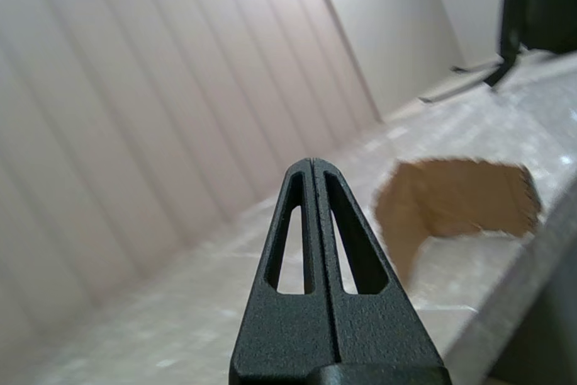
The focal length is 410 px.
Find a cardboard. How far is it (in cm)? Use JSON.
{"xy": [448, 197], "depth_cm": 28.7}
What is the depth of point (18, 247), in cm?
49.2
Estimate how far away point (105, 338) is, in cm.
47.0
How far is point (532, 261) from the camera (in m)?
0.268
